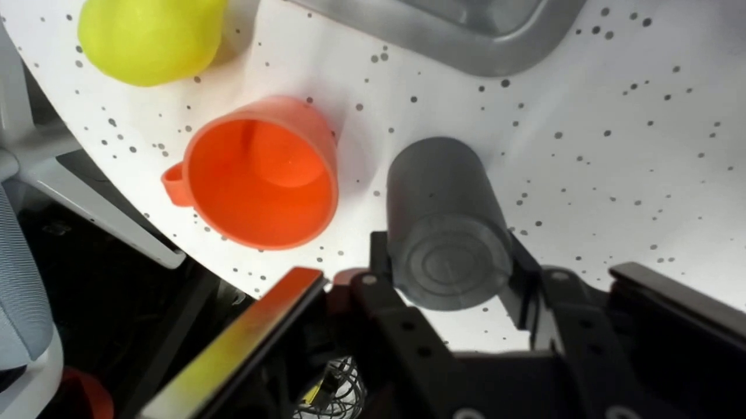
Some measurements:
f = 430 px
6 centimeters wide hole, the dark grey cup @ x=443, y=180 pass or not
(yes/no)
yes

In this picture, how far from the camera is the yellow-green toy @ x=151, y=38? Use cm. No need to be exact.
Roughly 14 centimeters.

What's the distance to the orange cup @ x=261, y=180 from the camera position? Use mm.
Its depth is about 195 millimeters.

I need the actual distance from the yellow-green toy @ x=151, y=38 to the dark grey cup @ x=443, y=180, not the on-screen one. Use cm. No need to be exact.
That's roughly 11 centimeters.

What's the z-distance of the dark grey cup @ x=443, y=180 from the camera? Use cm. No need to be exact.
I'd say 15 centimeters.

